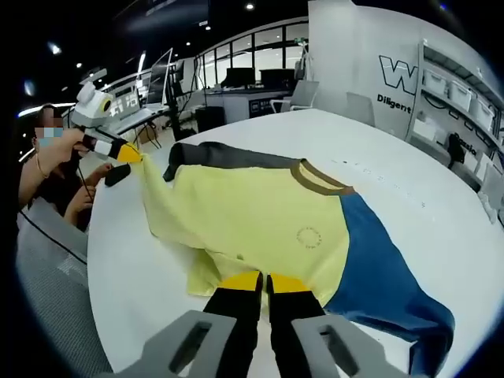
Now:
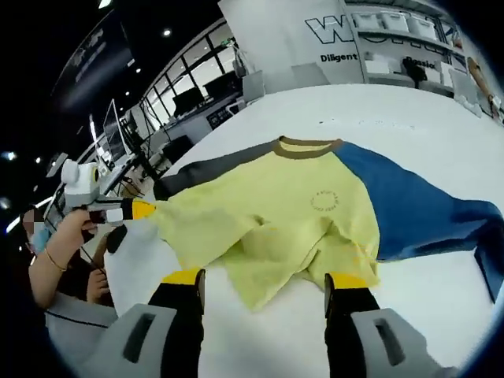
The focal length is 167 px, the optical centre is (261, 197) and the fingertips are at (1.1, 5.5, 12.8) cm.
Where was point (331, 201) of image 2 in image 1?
[314, 241]
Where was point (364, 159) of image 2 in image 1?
[363, 216]
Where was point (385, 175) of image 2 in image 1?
[372, 240]
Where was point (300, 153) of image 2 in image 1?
[312, 183]
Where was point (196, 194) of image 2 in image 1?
[204, 173]
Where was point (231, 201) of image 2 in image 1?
[230, 197]
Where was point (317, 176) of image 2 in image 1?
[315, 212]
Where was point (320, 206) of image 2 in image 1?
[302, 241]
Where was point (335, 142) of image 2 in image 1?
[347, 189]
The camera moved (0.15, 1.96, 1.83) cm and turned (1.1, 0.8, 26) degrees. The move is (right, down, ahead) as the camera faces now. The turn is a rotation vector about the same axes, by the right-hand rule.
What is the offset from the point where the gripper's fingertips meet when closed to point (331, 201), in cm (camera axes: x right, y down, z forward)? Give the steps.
In image 1: (314, 241)
Lens distortion: small
Without the rotation = (314, 241) rotated by (-1.1, -0.8, -26) degrees = (326, 217)
Parallax in y = 217 - 201 = 16 px
Pixels from centre = 217 - 197 = 20 px
Depth = (focal length × move down - pixels from centre × move ahead) / parallax = (167 × 1.96 - 20 × 1.83) / 16 = (327.32 - 36.6) / 16 = 290.72 / 16 = 18.2 cm
Right of the camera ≈ 8.2 cm
Down from the camera ≈ 0.5 cm
Offset = (right, down, depth) - fingertips = (8.2, 0.5, 18.2) - (1.1, 5.5, 12.8) = (7.1, -5.0, 5.4) cm
Is that point where the fingertips would close? no
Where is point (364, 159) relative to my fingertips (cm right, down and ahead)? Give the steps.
In image 1: (363, 216)
Lens distortion: too large to triangulate
Depth ≈ 21.0 cm
Right of the camera ≈ 15.3 cm
Down from the camera ≈ -5.7 cm
Offset = (right, down, depth) - fingertips = (15.3, -5.7, 21.0) - (1.1, 5.5, 12.8) = (14.2, -11.2, 8.2) cm
Is that point where the fingertips would close? no
